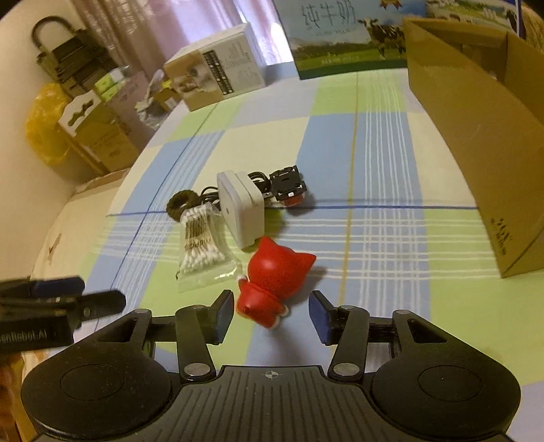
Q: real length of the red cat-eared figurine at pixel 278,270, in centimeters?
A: 6.3 centimeters
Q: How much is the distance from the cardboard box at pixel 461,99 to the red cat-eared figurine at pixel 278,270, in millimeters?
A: 241 millimeters
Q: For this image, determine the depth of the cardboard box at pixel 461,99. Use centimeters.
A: 16.7 centimeters
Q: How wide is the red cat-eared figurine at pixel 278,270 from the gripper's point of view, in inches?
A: 1.6 inches
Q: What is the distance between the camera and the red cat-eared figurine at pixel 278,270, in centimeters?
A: 19.1 centimeters
